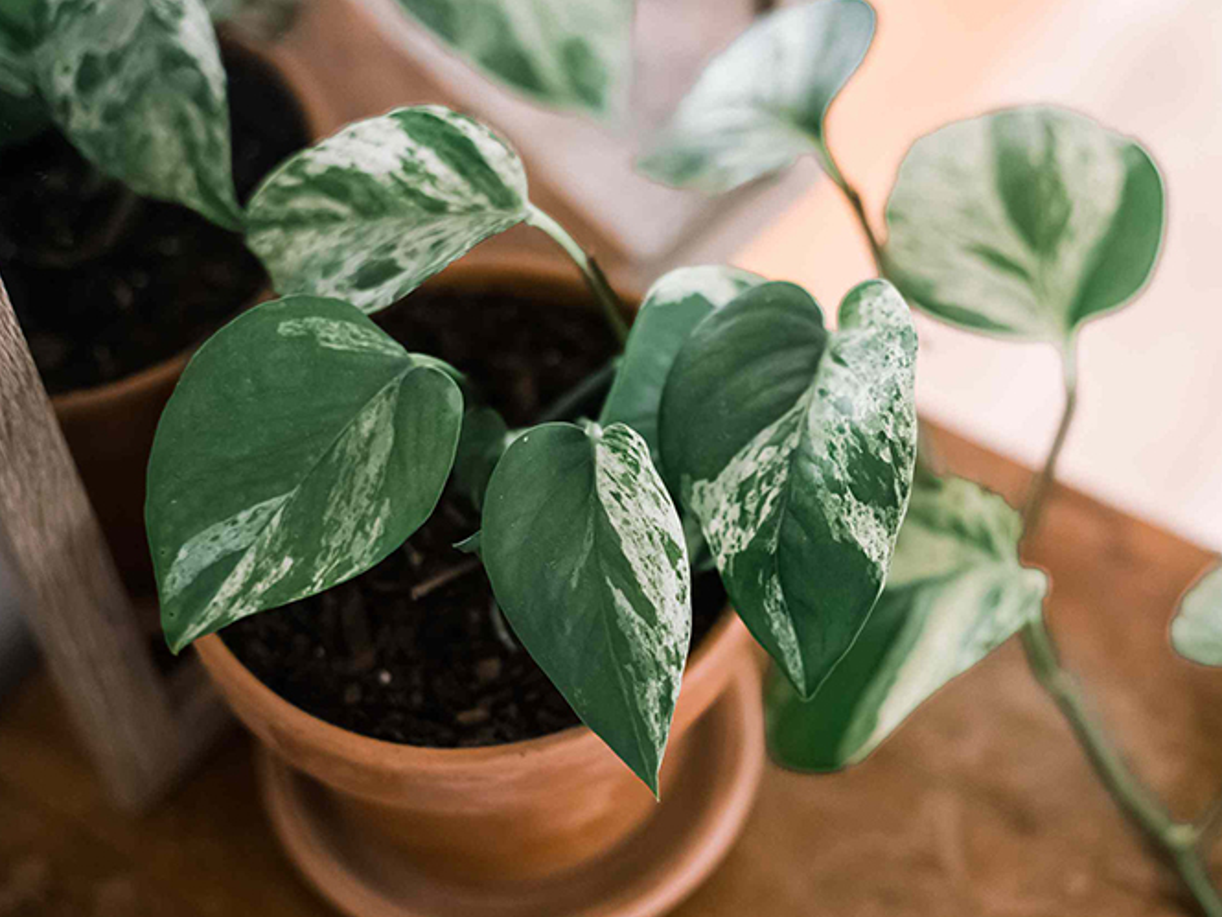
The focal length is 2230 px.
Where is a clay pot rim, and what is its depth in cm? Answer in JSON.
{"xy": [431, 755], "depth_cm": 52.9}
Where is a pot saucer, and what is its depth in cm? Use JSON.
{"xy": [549, 899], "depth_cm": 63.2}
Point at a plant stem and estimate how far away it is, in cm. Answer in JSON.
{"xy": [1094, 730], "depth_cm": 63.8}
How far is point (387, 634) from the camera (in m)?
0.562
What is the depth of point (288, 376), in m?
0.478
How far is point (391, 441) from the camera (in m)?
0.483
